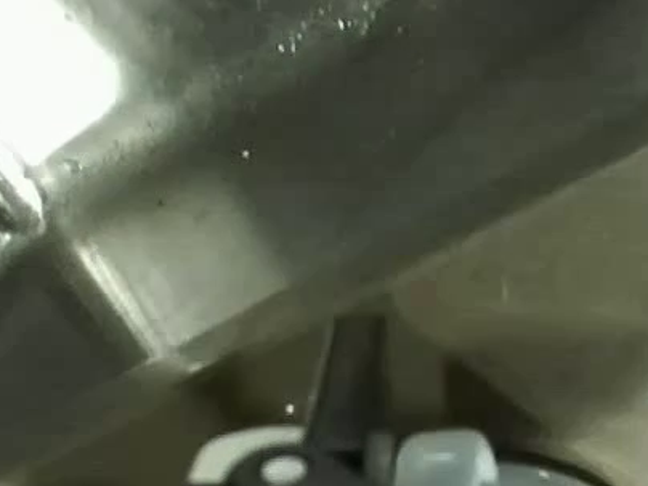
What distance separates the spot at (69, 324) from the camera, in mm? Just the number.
405
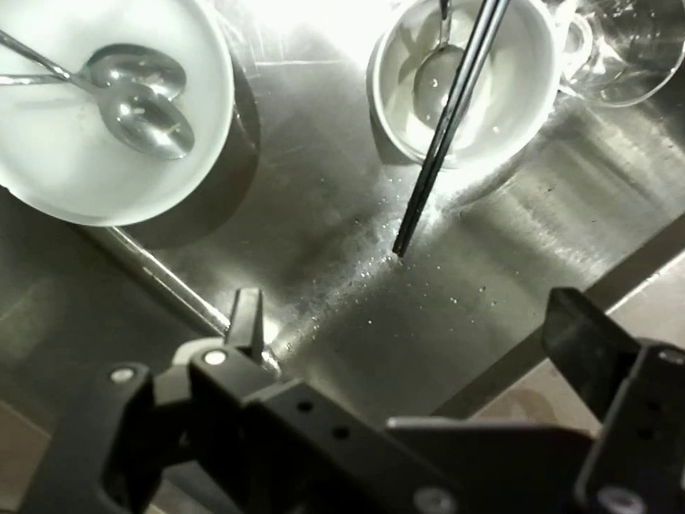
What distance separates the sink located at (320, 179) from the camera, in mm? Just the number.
399
